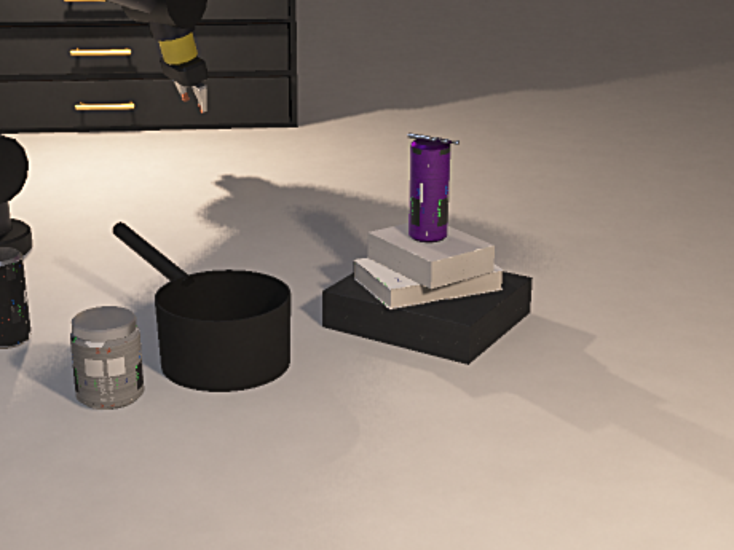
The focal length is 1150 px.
what depth is the box at [431, 257] at -> 4.9 feet.
what depth is the can at [428, 190] at -> 5.0 feet.
what depth is the pot at [217, 343] at -> 4.5 feet.
what depth is the spot at pixel [394, 303] at -> 4.9 feet.
what depth is the spot at pixel [158, 367] at -> 4.8 feet.
what depth is the spot at pixel [270, 157] at -> 7.8 feet.
Does the spot at pixel [457, 208] or the spot at pixel [447, 244] sit farther from the camera? -> The spot at pixel [457, 208].
Calculate the distance from the spot at pixel [270, 157] to the pot at [217, 343]. -> 3.4 feet.
